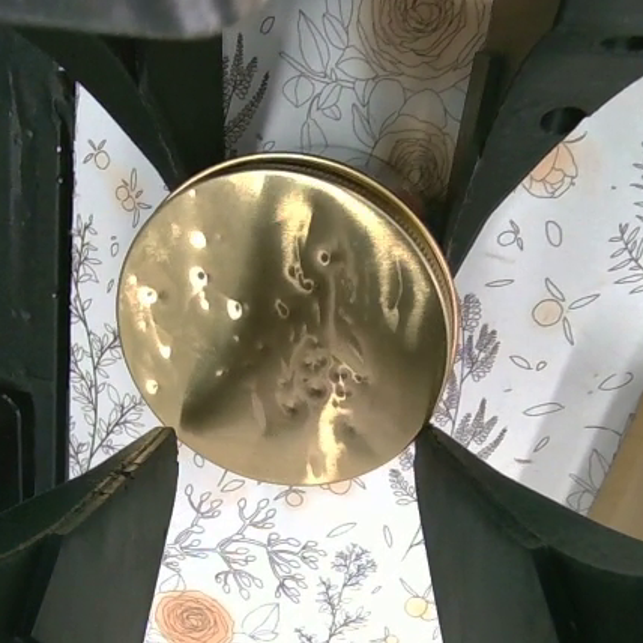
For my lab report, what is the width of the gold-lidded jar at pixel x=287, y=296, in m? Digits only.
0.079
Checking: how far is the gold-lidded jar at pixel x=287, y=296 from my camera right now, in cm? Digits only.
13.5
